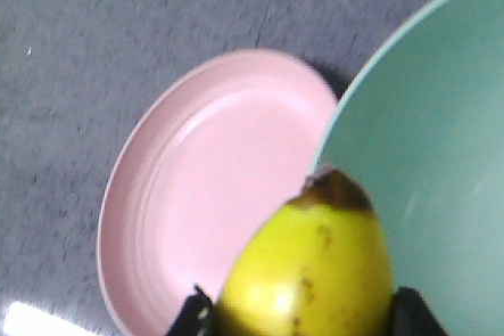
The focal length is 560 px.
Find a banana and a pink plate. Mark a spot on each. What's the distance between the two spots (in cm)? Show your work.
Banana: pixel (302, 310), depth ≈ 9.8 cm
Pink plate: pixel (223, 148), depth ≈ 38.7 cm
Offset in the image plane ≈ 6.3 cm
Depth offset = 38.7 − 9.8 = 28.9 cm
Total distance = √(offset in the image plane² + depth offset²) = √(6.3² + 28.9²) = 29.6 cm
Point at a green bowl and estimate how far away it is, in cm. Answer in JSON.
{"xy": [488, 128], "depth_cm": 25.9}
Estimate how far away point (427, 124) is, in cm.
25.6
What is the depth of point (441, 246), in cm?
26.1
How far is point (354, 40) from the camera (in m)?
0.363
